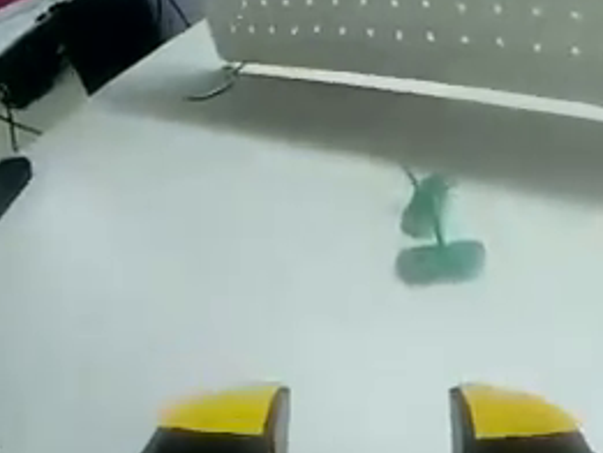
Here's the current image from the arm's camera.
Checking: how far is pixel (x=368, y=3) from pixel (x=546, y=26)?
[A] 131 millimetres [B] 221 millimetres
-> [A] 131 millimetres
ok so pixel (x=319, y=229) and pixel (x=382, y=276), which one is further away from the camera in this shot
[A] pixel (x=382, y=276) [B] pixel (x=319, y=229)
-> [B] pixel (x=319, y=229)
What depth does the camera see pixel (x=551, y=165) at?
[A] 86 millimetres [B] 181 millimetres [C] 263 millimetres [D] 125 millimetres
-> [C] 263 millimetres
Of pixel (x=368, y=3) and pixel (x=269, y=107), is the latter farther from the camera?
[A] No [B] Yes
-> [B] Yes
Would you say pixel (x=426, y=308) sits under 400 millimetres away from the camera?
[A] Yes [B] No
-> [A] Yes
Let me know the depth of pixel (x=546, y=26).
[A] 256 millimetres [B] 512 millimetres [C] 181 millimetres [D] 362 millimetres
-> [A] 256 millimetres
